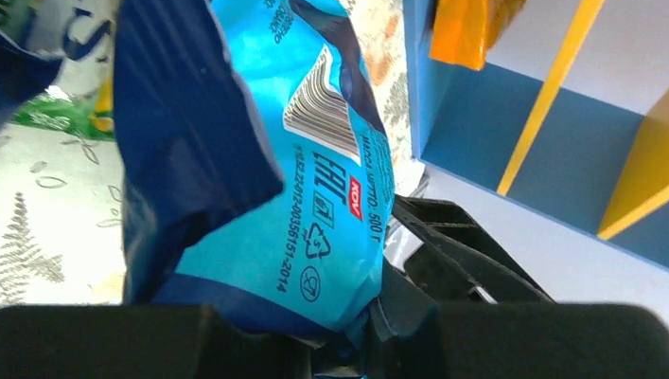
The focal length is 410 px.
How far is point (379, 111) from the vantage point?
16.13 inches

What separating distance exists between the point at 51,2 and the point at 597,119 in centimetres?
65.5

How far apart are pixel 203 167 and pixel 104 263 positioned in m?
0.139

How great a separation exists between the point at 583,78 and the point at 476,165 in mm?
270

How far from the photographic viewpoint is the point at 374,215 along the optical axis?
0.340ft

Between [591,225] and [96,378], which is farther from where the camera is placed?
[591,225]

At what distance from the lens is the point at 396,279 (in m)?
0.098

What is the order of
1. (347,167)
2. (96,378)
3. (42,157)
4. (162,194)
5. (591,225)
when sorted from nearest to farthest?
(96,378) < (162,194) < (347,167) < (42,157) < (591,225)

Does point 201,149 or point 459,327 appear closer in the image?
point 459,327

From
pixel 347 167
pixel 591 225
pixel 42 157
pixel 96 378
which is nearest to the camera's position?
pixel 96 378

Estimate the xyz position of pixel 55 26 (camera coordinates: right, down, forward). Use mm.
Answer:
(-71, -42, 105)

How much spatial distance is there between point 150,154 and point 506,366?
7.5 cm

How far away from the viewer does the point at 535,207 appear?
21.42 inches

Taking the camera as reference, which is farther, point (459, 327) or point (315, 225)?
point (315, 225)

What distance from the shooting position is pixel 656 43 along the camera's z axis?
58.7cm

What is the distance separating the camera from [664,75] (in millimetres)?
598

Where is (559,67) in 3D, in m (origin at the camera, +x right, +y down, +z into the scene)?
(0.176, -0.095, 0.310)

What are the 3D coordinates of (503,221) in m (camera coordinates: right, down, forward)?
(0.327, 0.061, 0.775)

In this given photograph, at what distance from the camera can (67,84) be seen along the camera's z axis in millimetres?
118

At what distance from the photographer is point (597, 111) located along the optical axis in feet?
1.899

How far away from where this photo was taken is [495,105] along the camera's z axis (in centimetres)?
60.3

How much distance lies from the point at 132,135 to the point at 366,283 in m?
0.059

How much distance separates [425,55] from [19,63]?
38.0 centimetres
